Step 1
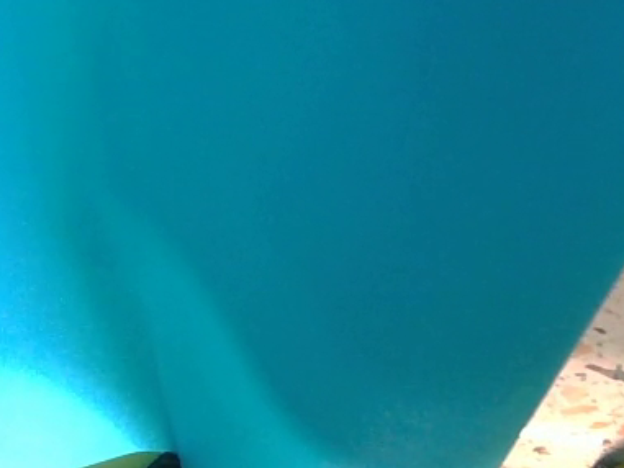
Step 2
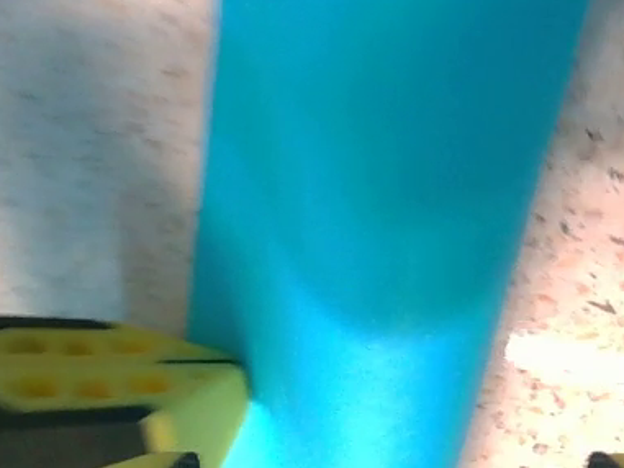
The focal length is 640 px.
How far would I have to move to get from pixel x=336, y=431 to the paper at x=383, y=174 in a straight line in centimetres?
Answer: 6.7cm
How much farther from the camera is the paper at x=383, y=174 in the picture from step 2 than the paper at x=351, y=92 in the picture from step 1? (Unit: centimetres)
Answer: 7.1cm
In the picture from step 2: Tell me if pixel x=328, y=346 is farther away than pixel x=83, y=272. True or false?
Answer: false
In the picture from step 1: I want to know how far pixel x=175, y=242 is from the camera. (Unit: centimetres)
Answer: 8.0cm
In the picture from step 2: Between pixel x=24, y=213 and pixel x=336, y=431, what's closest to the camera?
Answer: pixel x=336, y=431
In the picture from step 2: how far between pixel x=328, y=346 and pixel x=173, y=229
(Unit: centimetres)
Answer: 5.1cm
